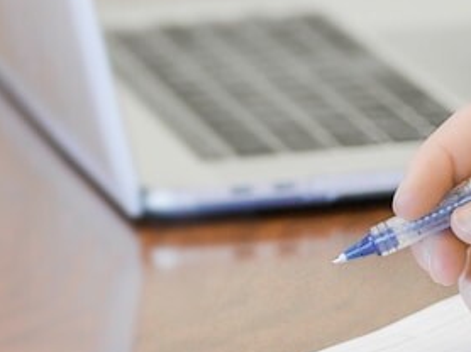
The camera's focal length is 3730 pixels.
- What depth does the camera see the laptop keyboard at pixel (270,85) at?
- The laptop keyboard at pixel (270,85) sits about 1.61 metres away.
